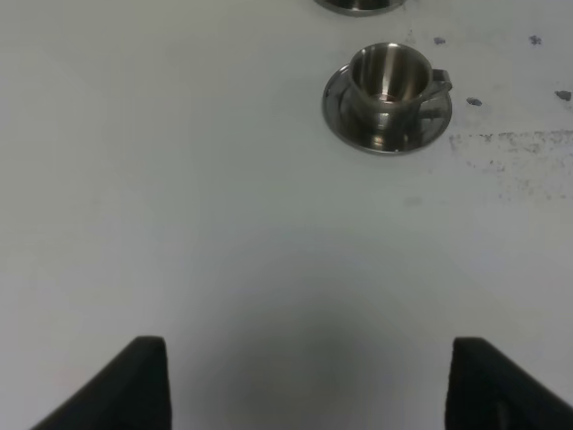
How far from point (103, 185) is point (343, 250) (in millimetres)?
173

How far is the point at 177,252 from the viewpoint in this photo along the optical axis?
1.290 feet

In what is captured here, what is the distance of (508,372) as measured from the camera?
10.3 cm

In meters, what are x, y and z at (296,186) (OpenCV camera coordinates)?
(0.007, -0.020, 0.420)

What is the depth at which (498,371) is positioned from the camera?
103mm

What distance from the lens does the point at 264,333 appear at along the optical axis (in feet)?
1.194

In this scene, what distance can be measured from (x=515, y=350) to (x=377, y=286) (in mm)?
88

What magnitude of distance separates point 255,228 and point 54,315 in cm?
13.5

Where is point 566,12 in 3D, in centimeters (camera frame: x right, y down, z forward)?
(23.8, -17.2, 51.0)

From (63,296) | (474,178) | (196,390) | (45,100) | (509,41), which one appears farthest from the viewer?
(509,41)

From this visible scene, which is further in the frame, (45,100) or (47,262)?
(45,100)

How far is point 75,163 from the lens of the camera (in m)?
0.431

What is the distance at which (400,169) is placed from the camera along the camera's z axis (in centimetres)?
42.7

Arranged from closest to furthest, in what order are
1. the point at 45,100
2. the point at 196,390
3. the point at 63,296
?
the point at 196,390 < the point at 63,296 < the point at 45,100

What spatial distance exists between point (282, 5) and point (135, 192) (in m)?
0.218

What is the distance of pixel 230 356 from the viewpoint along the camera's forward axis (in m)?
0.357

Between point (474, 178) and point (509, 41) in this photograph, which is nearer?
point (474, 178)

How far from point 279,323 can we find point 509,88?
0.855 ft

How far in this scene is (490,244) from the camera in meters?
0.395

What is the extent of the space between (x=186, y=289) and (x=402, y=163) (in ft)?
0.577

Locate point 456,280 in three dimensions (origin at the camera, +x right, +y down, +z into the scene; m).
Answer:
(0.108, 0.042, 0.381)

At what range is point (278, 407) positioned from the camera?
1.118 feet

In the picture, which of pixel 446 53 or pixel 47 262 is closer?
pixel 47 262
